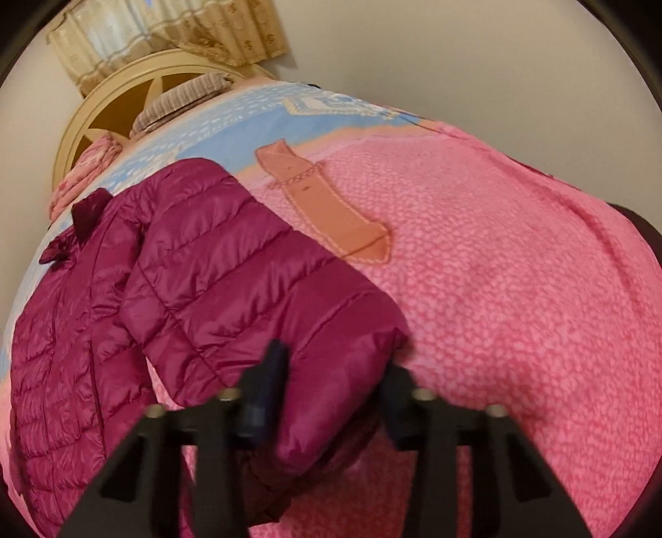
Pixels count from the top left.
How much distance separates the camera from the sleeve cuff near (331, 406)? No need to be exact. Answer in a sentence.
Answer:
Measured from the camera, the sleeve cuff near (331, 406) is 4 inches away.
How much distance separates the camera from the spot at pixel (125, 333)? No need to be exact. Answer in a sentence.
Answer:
Measured from the camera, the spot at pixel (125, 333) is 7 inches away.
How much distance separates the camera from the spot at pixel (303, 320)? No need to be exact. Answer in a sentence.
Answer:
Measured from the camera, the spot at pixel (303, 320) is 5 inches away.
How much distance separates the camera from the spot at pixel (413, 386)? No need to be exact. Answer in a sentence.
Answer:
Measured from the camera, the spot at pixel (413, 386) is 3 inches away.
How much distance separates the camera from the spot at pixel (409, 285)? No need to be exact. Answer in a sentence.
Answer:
Measured from the camera, the spot at pixel (409, 285) is 6 inches away.
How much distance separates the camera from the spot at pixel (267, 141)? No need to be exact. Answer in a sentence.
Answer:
Measured from the camera, the spot at pixel (267, 141) is 14 inches away.
